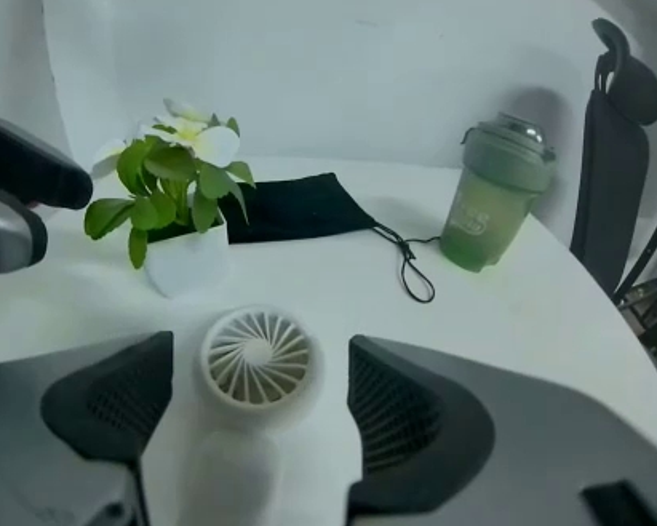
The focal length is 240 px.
I'd like to know the distance between the point at <283, 176> and the point at <258, 178>. (Unit: inches) 1.7 inches.
How far away from the viewer does the point at <283, 176> sit? (Unit: inches) 15.0 inches.
Let me know the depth of the point at <47, 293>. (Unit: inches) 5.3 inches.
Looking at this photo, what's the depth of the point at <258, 178>? (Unit: inches) 14.5 inches.
how far the point at <47, 293> from the point at <226, 64>
(Unit: inches) 20.3 inches.
